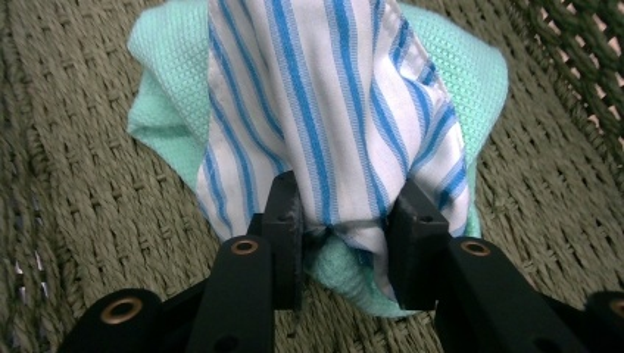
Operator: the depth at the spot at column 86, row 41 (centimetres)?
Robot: 16.5 centimetres
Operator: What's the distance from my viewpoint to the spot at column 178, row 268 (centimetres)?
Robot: 14.3 centimetres
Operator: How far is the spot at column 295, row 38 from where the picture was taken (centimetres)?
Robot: 7.6 centimetres
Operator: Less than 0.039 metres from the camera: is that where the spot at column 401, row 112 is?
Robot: nope
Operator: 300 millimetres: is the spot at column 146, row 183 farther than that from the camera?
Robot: nope
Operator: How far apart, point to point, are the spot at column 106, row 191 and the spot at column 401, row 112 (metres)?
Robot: 0.138 metres
